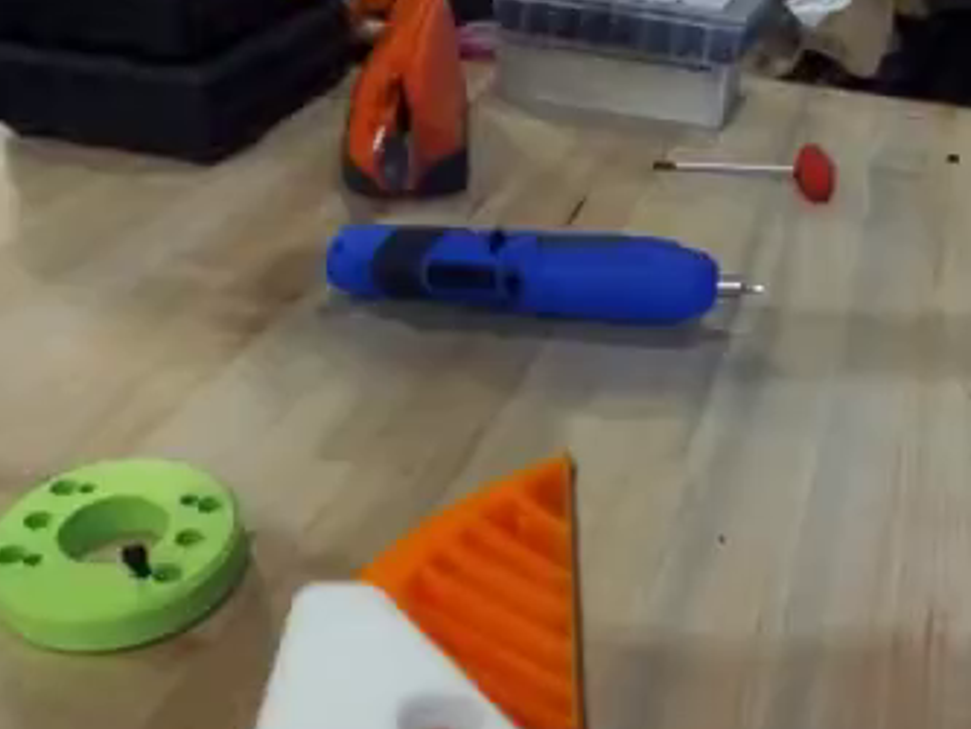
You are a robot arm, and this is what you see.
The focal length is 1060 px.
The real-world length of the blue screwdriver comes to approximately 0.230m.
The camera's distance to the blue screwdriver comes out to 0.538m.
The camera's distance to the lime-green disc comes out to 0.357m.
A gripper closing on the blue screwdriver needs an opening of about 0.040m.
